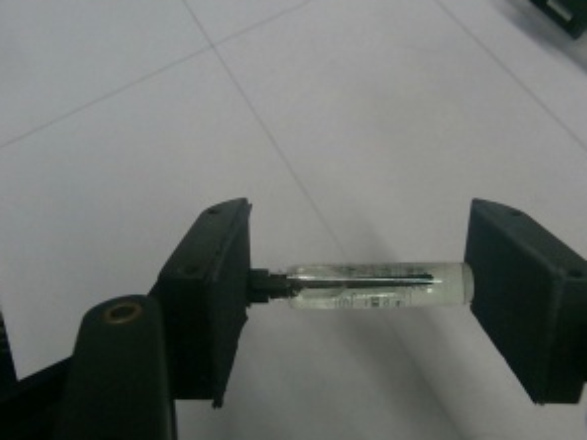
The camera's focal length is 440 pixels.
[request] What length does the vial at (400, 285) have?
[reply] 0.035 metres
[request] How far away does the vial at (400, 285) sit from the point where this was shot?
[reply] 0.083 metres
